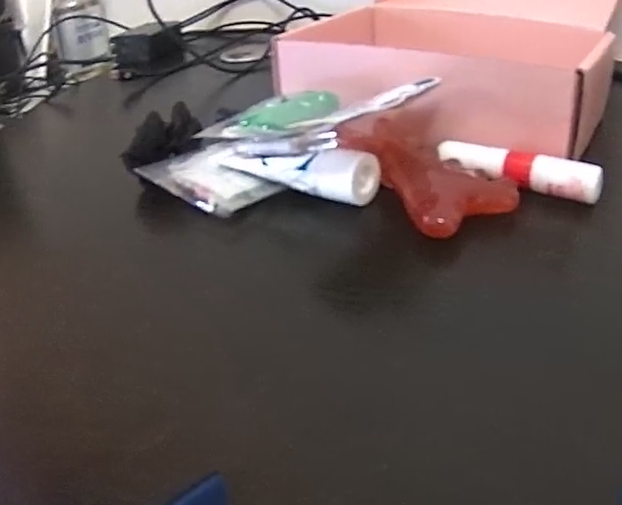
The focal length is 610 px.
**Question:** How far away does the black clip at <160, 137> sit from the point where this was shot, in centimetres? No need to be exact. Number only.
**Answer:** 32

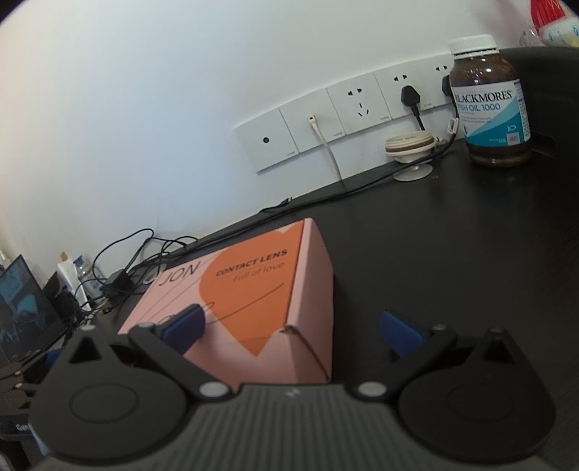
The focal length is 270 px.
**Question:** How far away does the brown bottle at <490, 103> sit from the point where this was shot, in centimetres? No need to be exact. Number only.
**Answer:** 20

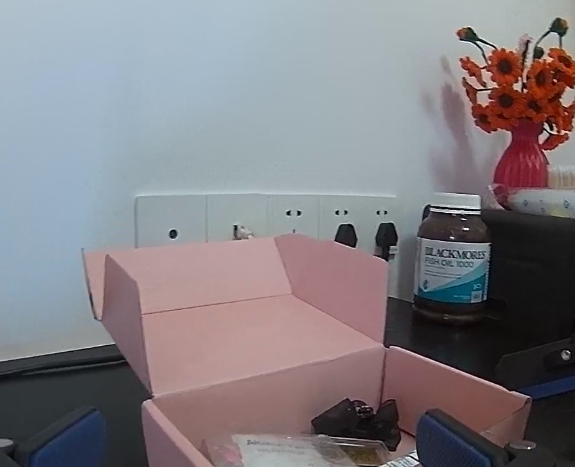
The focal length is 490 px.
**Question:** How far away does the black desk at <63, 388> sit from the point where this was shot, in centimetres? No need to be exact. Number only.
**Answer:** 37

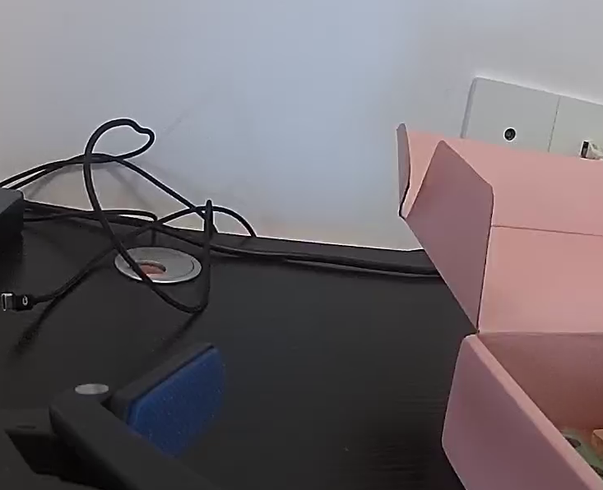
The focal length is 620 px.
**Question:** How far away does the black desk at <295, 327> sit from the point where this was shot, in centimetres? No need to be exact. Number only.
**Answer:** 36

